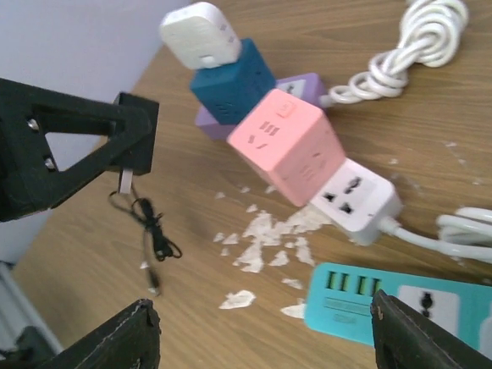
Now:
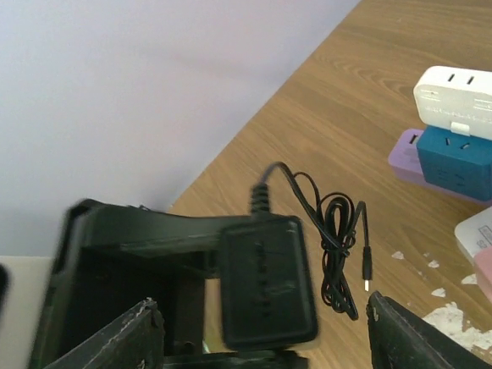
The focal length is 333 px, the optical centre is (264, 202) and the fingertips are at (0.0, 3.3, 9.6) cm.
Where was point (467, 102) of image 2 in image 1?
[193, 31]
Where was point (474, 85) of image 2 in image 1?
[188, 13]
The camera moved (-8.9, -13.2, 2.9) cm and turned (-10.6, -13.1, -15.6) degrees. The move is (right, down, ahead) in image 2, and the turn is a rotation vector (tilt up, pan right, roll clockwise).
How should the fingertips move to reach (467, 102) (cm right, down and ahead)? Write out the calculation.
Same point in image 1: (193, 31)
Lens distortion: small
Corrected for the turn = (193, 31) rotated by (10.6, 13.1, 15.6) degrees = (329, -58)
Parallax in y = -58 - 102 = -160 px
Pixels from centre = -58 - 202 = -260 px
Depth = (focal length * move down - pixels from centre * move ahead) / parallax = (333 * (-13.2) - (-260) * 2.9) / (-160) = (-4395.6 - (-754)) / (-160) = -3641.6 / (-160) = 22.8 cm
Right of the camera: about 14.1 cm
Down from the camera: about -7.0 cm
From the fingertips = (right, down, depth) - fingertips = (14.1, -7.0, 22.8) - (0.0, 3.3, 9.6) = (14.1, -10.3, 13.2) cm
Would the fingertips close on that exact spot? no
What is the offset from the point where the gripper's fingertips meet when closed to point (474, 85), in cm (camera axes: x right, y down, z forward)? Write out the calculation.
Same point in image 1: (188, 13)
Lens distortion: small
Corrected for the turn = (188, 13) rotated by (10.6, 13.1, 15.6) degrees = (329, -82)
Parallax in y = -82 - 85 = -167 px
Pixels from centre = -82 - 202 = -284 px
Depth = (focal length * move down - pixels from centre * move ahead) / parallax = (333 * (-13.2) - (-284) * 2.9) / (-167) = (-4395.6 - (-823.6)) / (-167) = -3572 / (-167) = 21.4 cm
Right of the camera: about 13.7 cm
Down from the camera: about -7.6 cm
From the fingertips = (right, down, depth) - fingertips = (13.7, -7.6, 21.4) - (0.0, 3.3, 9.6) = (13.7, -10.9, 11.8) cm
Would the fingertips close on that exact spot? no
